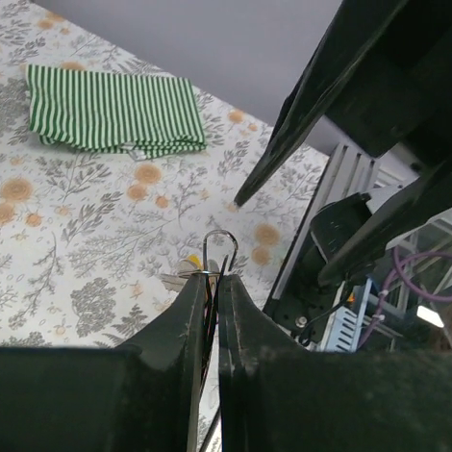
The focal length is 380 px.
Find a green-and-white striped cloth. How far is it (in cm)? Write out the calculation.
Position in the image: (85, 110)
Endpoints: (31, 105), (200, 121)
Size in the image = sqrt((200 - 31)**2 + (121 - 105)**2) = 170 px
Real size ~ 26.0 cm
Depth = focal length * real size / size in the image = 380 * 26.0 / 170 = 58.1 cm
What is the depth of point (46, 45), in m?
0.68
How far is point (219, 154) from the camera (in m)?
0.64
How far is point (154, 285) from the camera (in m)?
0.48
